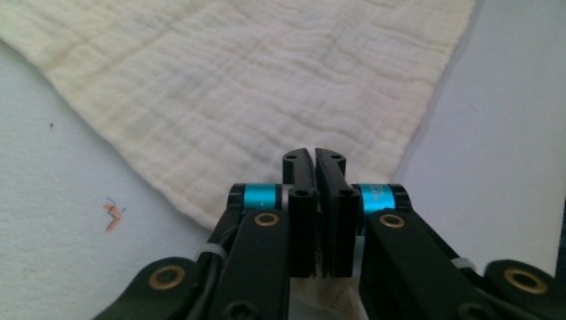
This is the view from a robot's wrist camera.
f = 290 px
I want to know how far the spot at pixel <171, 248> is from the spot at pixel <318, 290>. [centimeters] 5
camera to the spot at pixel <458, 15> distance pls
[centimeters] 18
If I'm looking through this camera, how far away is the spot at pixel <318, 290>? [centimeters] 8
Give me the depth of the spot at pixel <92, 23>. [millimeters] 159
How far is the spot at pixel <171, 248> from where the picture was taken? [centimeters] 10
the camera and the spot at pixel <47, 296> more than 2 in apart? Yes
